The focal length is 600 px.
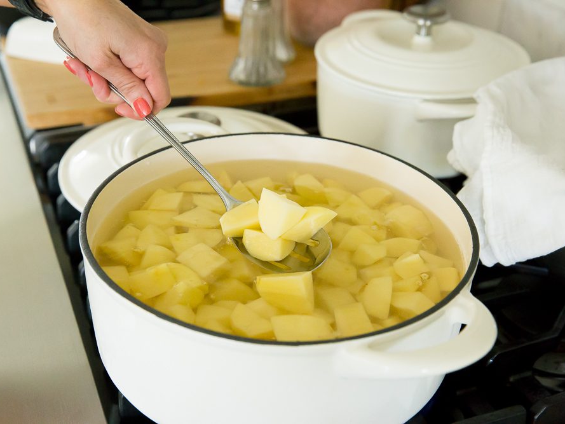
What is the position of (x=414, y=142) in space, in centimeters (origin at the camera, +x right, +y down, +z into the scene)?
(16, -9, 75)

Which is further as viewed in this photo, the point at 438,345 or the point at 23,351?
the point at 23,351

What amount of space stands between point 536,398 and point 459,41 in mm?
482

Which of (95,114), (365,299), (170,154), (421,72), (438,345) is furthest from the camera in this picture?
(95,114)

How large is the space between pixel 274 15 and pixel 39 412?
2.22 ft

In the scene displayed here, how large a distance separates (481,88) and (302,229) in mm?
269

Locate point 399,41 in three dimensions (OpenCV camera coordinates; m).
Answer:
(0.16, -0.23, 0.83)

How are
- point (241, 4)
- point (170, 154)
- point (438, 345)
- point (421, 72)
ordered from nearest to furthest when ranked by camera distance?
point (438, 345), point (170, 154), point (421, 72), point (241, 4)

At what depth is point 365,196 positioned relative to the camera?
1.98ft

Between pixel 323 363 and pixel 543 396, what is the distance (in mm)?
270

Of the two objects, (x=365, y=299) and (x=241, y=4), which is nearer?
(x=365, y=299)

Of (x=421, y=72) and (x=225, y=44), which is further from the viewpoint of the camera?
(x=225, y=44)

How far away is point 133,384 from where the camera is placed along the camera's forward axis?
44cm

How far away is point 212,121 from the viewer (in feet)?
2.53

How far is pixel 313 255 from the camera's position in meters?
0.53

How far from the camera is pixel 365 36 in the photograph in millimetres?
796

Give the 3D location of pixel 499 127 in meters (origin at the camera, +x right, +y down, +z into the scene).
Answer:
(0.21, -0.08, 0.58)

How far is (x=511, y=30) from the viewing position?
37.0 inches

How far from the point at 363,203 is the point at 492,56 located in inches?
12.2

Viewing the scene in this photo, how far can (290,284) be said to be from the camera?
1.49 feet

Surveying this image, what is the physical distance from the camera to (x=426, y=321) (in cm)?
39

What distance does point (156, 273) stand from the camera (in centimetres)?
47

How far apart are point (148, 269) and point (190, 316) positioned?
0.06 metres
